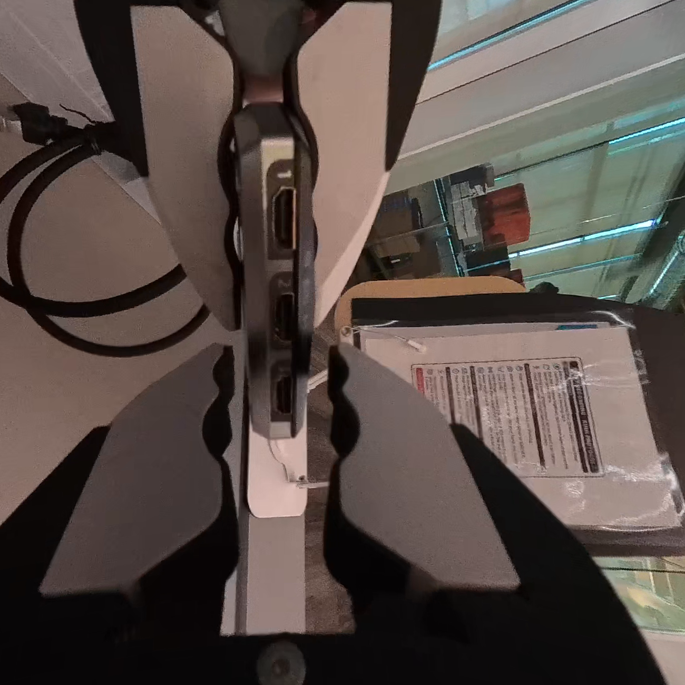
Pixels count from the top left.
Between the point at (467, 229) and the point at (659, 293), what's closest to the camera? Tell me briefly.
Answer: The nearer one is the point at (467, 229).
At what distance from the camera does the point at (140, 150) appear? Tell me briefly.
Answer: The depth is 119mm.
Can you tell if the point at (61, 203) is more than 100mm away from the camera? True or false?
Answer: True
